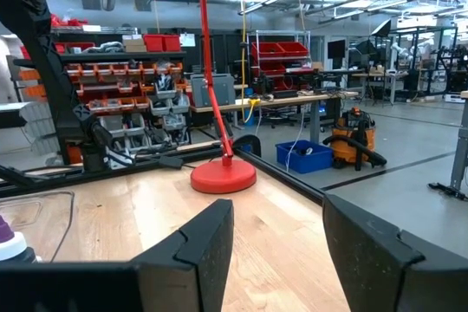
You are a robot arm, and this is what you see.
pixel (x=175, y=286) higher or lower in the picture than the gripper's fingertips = lower
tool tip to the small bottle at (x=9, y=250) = 29.1 centimeters
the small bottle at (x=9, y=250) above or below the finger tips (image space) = below
